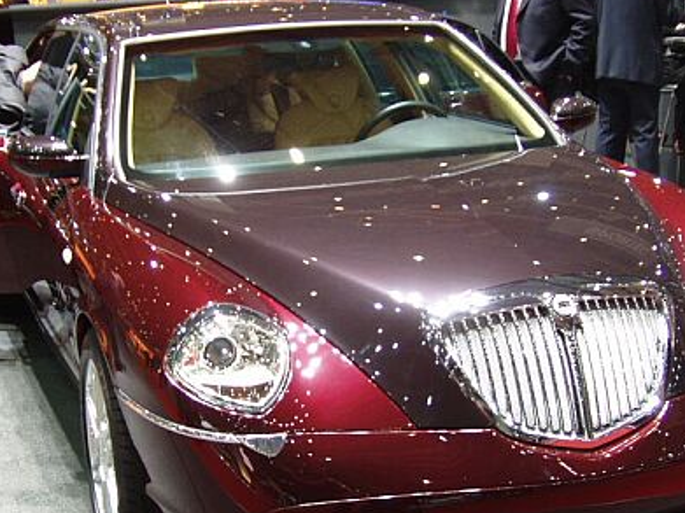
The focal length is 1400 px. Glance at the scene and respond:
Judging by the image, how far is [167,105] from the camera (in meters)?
4.20

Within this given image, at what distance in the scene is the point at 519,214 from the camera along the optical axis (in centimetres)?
351

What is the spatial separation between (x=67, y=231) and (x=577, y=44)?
4.21m

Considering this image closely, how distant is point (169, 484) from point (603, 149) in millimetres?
5676

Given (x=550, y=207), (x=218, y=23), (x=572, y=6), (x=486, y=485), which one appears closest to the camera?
(x=486, y=485)

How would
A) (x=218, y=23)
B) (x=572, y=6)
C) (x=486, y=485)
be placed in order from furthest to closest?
1. (x=572, y=6)
2. (x=218, y=23)
3. (x=486, y=485)

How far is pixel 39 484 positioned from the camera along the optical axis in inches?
180

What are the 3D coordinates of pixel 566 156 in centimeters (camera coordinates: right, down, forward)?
(66, -29, 417)

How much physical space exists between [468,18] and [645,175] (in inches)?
285

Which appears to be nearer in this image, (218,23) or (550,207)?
(550,207)

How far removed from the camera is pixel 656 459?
3.06 m

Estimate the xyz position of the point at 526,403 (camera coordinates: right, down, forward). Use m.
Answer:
(0.40, 0.32, 3.03)

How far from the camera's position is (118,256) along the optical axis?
3.60 meters

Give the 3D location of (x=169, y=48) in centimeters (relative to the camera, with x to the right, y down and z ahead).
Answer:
(-54, -65, 437)

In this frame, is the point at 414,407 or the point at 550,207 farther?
the point at 550,207

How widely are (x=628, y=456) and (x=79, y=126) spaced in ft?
7.19

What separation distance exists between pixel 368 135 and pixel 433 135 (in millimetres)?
199

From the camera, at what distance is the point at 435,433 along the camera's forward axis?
2.95 metres

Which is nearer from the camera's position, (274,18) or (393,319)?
(393,319)

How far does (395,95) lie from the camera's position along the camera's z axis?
452 cm

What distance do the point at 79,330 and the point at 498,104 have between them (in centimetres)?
151

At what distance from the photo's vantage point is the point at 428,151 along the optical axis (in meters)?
4.19

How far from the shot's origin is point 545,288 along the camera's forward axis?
3.15 metres
